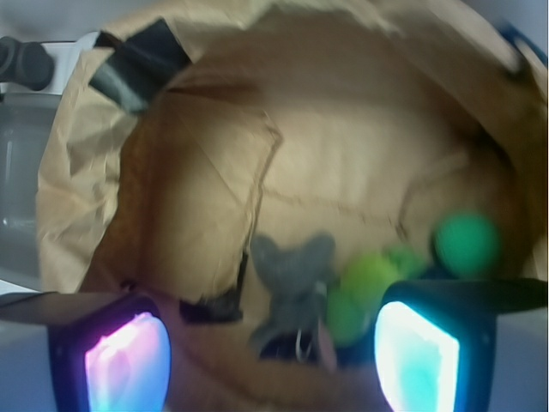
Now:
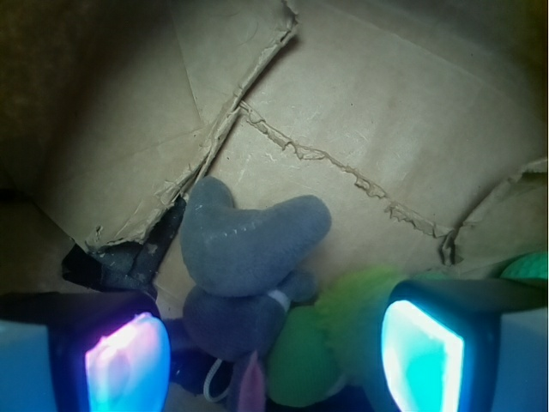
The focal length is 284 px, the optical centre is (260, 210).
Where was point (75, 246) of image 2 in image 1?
[182, 301]
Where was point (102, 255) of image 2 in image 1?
[206, 301]
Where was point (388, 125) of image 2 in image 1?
[346, 171]
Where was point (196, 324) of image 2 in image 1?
[283, 316]
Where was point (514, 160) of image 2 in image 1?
[423, 167]
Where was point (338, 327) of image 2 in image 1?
[356, 290]
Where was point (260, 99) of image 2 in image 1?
[270, 180]
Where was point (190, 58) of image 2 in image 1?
[219, 167]
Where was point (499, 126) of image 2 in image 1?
[408, 151]
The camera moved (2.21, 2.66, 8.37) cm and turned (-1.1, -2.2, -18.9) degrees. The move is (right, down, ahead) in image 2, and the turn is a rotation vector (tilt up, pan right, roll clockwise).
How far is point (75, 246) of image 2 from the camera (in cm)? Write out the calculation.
Match in image 1: (182, 301)
Lens distortion: too large to triangulate
Depth by eye ≈ 13.9 cm
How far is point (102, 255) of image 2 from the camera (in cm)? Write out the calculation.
Match in image 1: (206, 301)
Lens distortion: small
Corrected for the turn = (206, 301) rotated by (1.1, 2.2, 18.9) degrees = (192, 274)
Disparity in x = 192 − 102 = 90 px
Pixels from centre = 192 − 260 = -68 px
Depth = (focal length × move right − pixels from centre × move ahead) / disparity = (284 × 2.21 − (-68) × 8.37) / 90 = (627.64 − (-569.16)) / 90 = 1196.8 / 90 = 13.3 cm
